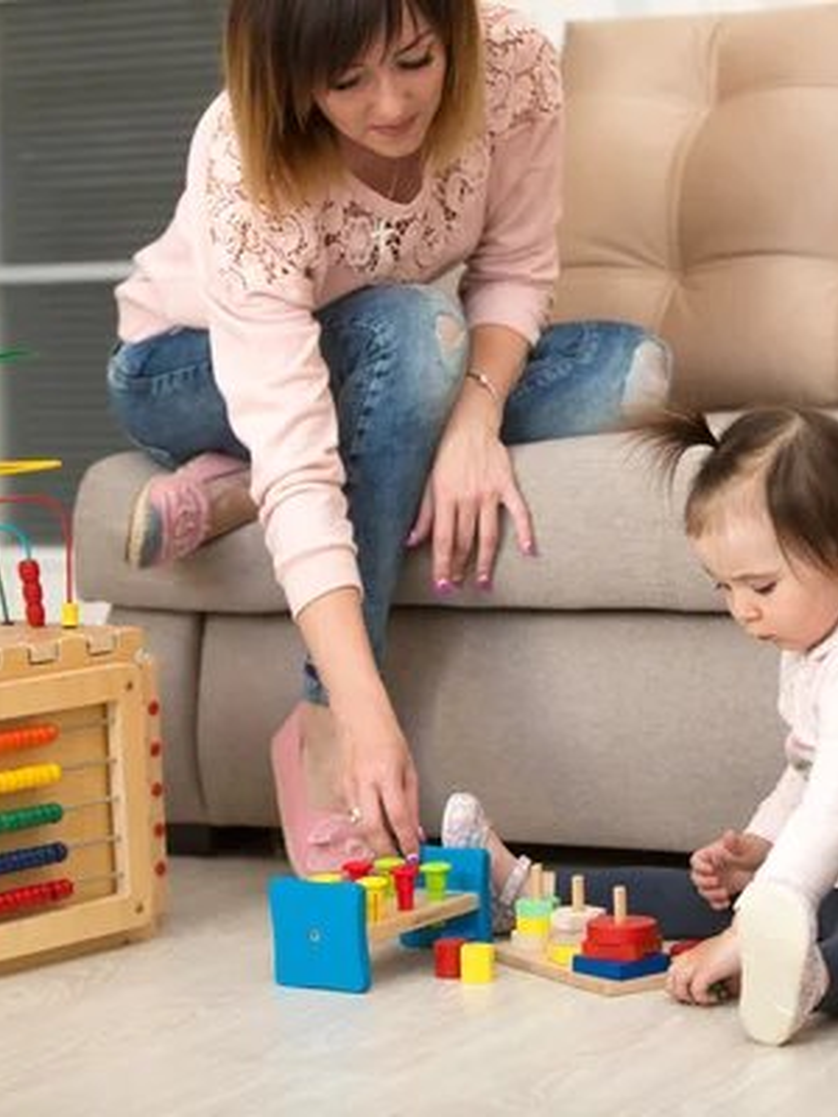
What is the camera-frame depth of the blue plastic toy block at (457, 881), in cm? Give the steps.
Edge pixels: (427, 844), (427, 948)
Actual span across the view ≈ 8.8 cm
Apparent span = 948 − 844 = 104 px
Focal length ≈ 4530 px
Depth = focal length × actual span / apparent span = 4530 × 8.8 / 104 = 383.3 cm
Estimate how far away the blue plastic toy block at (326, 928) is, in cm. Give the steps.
Edge pixels: (319, 881), (319, 990)
Actual span across the view ≈ 9.0 cm
Apparent span = 990 − 881 = 109 px
Depth = focal length × actual span / apparent span = 4530 × 9.0 / 109 = 374.0 cm
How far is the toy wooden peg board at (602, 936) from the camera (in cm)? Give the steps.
Edge pixels: (497, 955), (670, 956)
Actual span across the view ≈ 14.3 cm
Apparent span = √((670 − 497)² + (956 − 955)²) = 173 px
Depth = focal length × actual span / apparent span = 4530 × 14.3 / 173 = 374.4 cm
